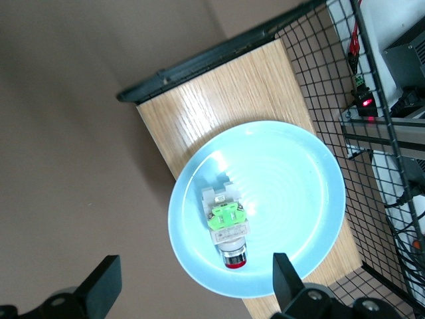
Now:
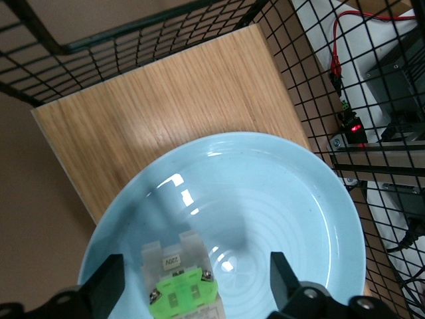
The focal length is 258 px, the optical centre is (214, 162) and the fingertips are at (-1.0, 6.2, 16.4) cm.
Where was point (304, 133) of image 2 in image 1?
[310, 117]
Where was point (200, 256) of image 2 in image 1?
[236, 196]
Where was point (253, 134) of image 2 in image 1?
[272, 122]
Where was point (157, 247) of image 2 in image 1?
[211, 190]
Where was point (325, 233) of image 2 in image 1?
[319, 188]
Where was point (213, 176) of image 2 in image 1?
[245, 148]
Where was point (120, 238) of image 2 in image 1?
[189, 184]
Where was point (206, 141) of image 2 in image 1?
[241, 127]
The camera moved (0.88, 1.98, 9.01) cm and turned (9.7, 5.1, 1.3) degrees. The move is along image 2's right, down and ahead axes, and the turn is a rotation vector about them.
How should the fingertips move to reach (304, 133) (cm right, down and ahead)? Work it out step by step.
Same point in image 1: (310, 117)
Lens distortion: small
Corrected for the turn = (310, 117) rotated by (-9.7, -5.1, -1.3) degrees = (283, 160)
Disparity in y = 160 − 133 = 27 px
Pixels from centre = 160 − 162 = -2 px
Depth = (focal length × move down − pixels from centre × move ahead) ÷ disparity = (258 × 1.98 − (-2) × 9.01) ÷ 27 = (510.84 − (-18.02)) ÷ 27 = 528.86 ÷ 27 = 19.6 cm
Right of the camera = (x − centre x) × depth ÷ focal length = (304 − 214) × 19.6 ÷ 258 = 6.8 cm
Down from the camera = (y − centre y) × depth ÷ focal length = (133 − 162) × 19.6 ÷ 258 = -2.2 cm
Offset = (right, down, depth) − fingertips = (6.8, -2.2, 19.6) − (-1.0, 6.2, 16.4) = (7.8, -8.4, 3.2) cm
Is that point where the fingertips would close? no
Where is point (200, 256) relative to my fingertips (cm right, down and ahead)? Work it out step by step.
Same point in image 1: (236, 196)
Lens distortion: small
Corrected for the turn = (236, 196) rotated by (-9.7, -5.1, -1.3) degrees = (215, 241)
Disparity in x = 215 − 200 = 15 px
Pixels from centre = 215 − 214 = 1 px
Depth = (focal length × move right − pixels from centre × move ahead) ÷ disparity = (258 × 0.88 − 1 × 9.01) ÷ 15 = (227.04 − 9.01) ÷ 15 = 218.03 ÷ 15 = 14.5 cm
Right of the camera = (x − centre x) × depth ÷ focal length = (200 − 214) × 14.5 ÷ 258 = -0.8 cm
Down from the camera = (y − centre y) × depth ÷ focal length = (256 − 162) × 14.5 ÷ 258 = 5.3 cm
Offset = (right, down, depth) − fingertips = (-0.8, 5.3, 14.5) − (-1.0, 6.2, 16.4) = (0.2, -0.9, -1.9) cm
Is that point where the fingertips would close? maybe
